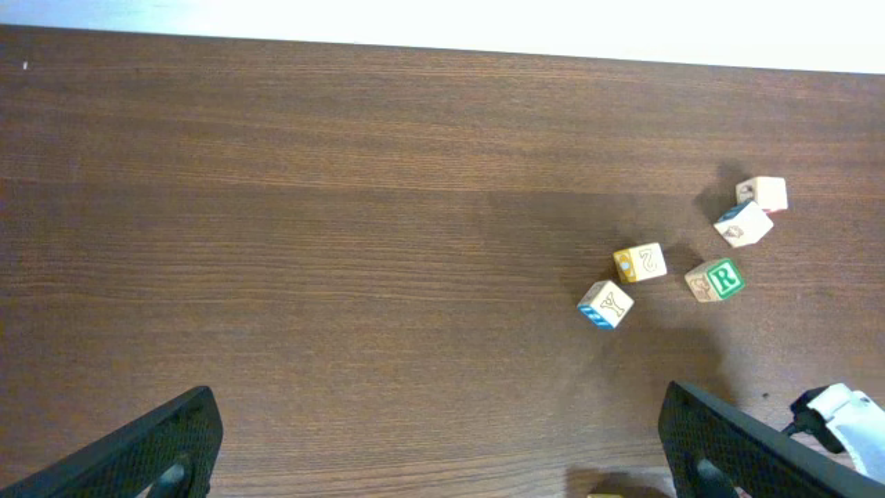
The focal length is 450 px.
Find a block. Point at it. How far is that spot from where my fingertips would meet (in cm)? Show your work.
Where the fingertips would meet: pixel (438, 409), depth ≈ 9.5 cm
Block: pixel (606, 303), depth ≈ 39.5 cm
Forward = object depth − fingertip depth = 39.5 − 9.5 = 30.0 cm
Right of the fingertips ≈ 14.5 cm
Down from the fingertips ≈ 1.3 cm
Straight-line distance = √(forward² + right² + down²) = √(30.0² + 14.5² + 1.3²) = 33.3 cm
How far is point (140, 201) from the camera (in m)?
0.397
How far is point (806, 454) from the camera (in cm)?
6.6
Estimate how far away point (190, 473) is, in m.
0.084
